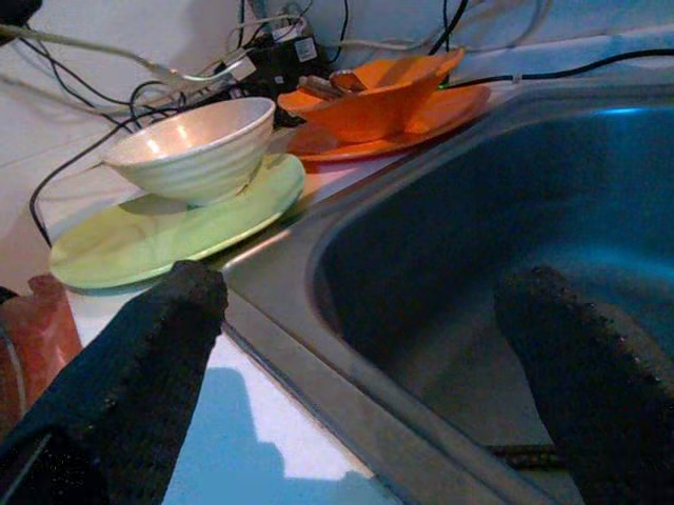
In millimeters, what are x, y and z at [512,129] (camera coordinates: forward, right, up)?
(411, 170, 115)

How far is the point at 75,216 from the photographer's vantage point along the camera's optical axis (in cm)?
56.3

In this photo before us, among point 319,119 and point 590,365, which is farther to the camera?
point 319,119

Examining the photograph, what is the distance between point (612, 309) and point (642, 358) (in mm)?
13

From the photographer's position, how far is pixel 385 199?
0.35 m

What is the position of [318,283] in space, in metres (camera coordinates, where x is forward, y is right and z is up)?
(0.274, -0.013, -0.024)

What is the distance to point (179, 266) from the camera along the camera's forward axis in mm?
95

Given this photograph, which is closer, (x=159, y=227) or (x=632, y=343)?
(x=632, y=343)

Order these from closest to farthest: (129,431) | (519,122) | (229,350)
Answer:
(129,431) → (229,350) → (519,122)

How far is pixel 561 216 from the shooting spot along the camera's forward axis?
0.43 m

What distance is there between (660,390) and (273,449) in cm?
13.5

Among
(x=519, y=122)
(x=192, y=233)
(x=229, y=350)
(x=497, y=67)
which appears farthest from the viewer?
(x=497, y=67)

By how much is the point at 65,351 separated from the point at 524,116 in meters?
0.58

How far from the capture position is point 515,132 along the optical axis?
0.41 metres

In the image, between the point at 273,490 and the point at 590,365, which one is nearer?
the point at 590,365

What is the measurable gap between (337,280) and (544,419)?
0.23 metres

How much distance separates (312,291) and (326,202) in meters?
0.12

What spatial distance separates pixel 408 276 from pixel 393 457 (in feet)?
0.80

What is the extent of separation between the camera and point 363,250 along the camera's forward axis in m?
0.34

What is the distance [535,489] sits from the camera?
0.407 ft

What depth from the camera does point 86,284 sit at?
309mm

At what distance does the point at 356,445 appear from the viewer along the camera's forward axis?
0.15 metres

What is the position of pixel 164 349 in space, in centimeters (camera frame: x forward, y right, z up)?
(7.1, -2.9, -1.7)
